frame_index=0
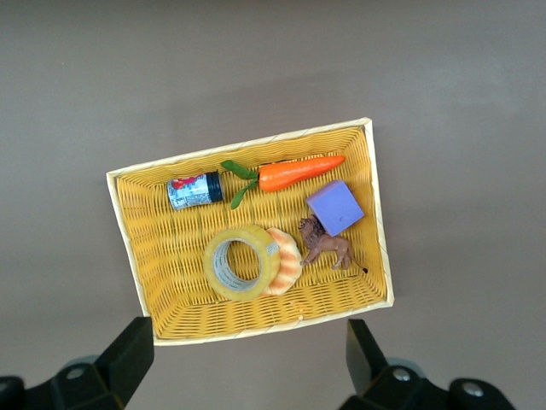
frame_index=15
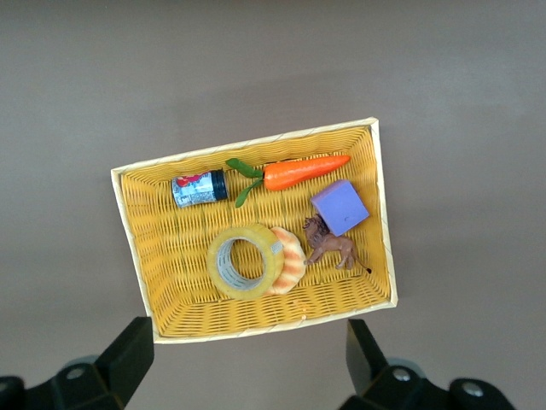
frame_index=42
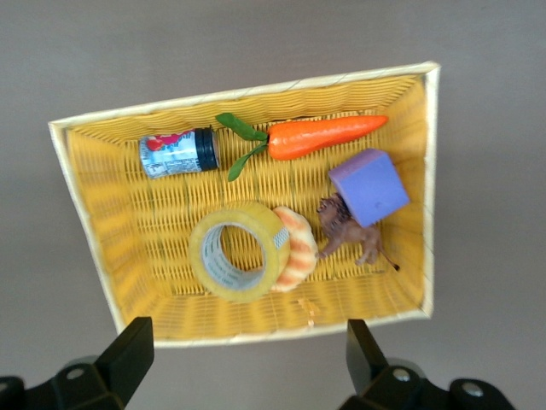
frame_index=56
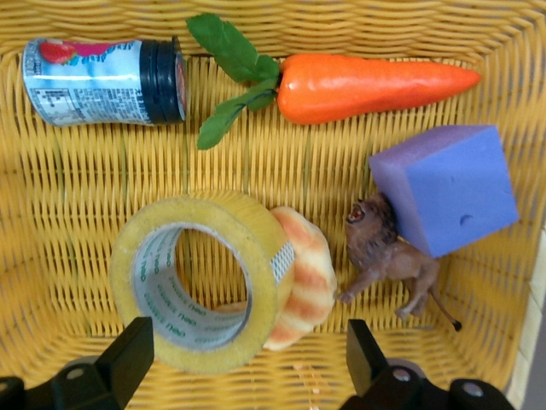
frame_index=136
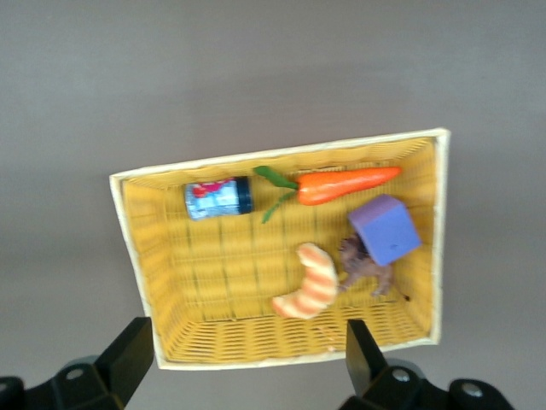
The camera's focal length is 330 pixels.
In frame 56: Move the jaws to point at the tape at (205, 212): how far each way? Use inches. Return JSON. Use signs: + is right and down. {"right_in": -1.1, "down_in": -2.1}
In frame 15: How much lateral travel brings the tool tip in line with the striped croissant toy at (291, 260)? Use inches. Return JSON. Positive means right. {"right_in": 1.6}
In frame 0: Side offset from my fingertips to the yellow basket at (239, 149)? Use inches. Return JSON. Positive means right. {"right_in": -1.5}
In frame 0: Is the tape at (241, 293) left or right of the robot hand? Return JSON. {"result": "left"}
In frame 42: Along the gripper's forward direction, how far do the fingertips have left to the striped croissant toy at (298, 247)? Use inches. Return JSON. {"result_in": 9.3}
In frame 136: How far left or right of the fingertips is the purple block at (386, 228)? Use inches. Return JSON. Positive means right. {"right_in": 5.9}
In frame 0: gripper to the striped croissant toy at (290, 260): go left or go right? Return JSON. {"result": "right"}
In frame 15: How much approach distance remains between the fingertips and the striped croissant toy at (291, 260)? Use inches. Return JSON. {"result_in": 13.9}
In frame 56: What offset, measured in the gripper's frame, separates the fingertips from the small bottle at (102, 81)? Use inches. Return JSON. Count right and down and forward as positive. {"right_in": -3.2, "down_in": -4.9, "forward_in": 1.1}
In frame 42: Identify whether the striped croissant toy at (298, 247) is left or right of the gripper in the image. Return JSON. {"result": "right"}
